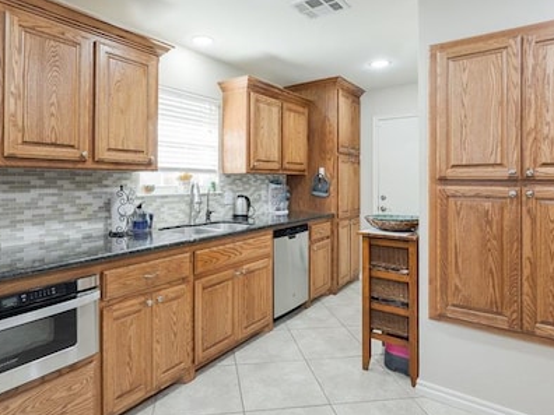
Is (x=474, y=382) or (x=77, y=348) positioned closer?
(x=77, y=348)

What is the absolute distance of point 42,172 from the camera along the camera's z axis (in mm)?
2100

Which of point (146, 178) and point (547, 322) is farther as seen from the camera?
point (146, 178)

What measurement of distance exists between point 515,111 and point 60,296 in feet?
8.15

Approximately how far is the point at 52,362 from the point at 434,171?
7.49ft

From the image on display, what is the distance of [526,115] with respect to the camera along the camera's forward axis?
1.99 m

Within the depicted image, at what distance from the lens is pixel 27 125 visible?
171 centimetres

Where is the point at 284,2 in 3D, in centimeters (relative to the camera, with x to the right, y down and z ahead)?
(4, -140, 235)

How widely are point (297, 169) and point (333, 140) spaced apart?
0.55 meters

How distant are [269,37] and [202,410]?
2.75 m

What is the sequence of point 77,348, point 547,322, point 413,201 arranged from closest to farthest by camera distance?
point 77,348 → point 547,322 → point 413,201

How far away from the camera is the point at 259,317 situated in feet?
10.0

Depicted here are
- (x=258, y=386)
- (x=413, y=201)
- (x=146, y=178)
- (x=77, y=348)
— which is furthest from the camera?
(x=413, y=201)

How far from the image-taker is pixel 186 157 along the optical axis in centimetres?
322

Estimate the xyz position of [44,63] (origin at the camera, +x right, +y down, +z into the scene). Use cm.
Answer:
(-124, -77, 176)

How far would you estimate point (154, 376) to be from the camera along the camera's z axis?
212 centimetres

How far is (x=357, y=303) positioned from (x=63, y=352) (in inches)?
120

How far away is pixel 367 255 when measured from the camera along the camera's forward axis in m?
2.57

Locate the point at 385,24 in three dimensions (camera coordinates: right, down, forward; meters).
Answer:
(0.83, -1.44, 2.79)

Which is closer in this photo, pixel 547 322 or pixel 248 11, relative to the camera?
pixel 547 322

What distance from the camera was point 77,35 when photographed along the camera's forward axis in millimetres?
1901

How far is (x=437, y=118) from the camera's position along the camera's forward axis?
224 cm

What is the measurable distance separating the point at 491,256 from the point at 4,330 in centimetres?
243
